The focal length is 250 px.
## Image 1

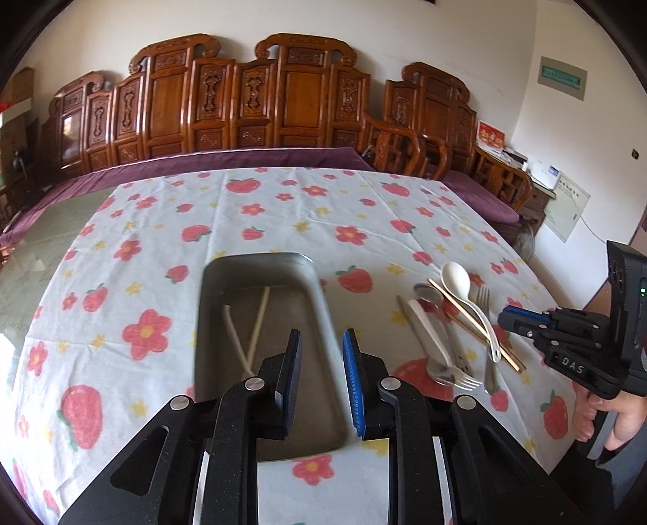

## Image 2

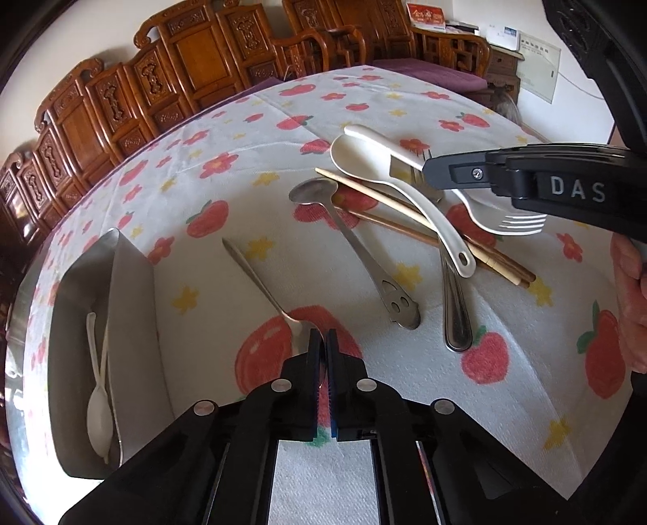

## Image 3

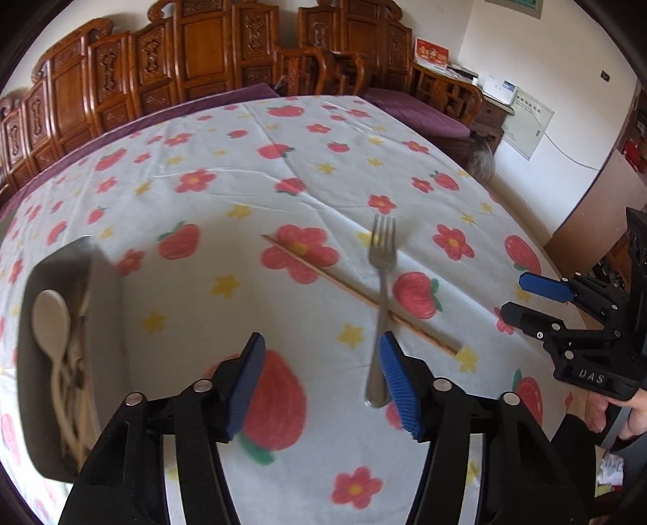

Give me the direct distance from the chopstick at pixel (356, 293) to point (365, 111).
49.4 cm
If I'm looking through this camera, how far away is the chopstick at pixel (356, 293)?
21.0 cm
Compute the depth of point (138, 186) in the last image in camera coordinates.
26.6 cm
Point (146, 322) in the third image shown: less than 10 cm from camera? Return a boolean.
false
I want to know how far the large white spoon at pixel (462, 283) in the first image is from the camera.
35.2 cm
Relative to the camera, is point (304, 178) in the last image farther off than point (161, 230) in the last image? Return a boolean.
true
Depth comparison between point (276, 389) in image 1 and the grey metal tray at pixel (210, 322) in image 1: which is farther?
the grey metal tray at pixel (210, 322) in image 1
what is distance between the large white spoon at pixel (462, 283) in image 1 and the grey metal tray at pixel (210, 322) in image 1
35.8 cm
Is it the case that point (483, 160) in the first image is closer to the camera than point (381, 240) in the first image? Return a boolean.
false
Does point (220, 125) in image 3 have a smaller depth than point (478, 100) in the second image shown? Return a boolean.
true
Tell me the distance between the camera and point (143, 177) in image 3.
28.1 cm
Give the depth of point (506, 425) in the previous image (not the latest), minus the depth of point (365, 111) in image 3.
-39.4 cm
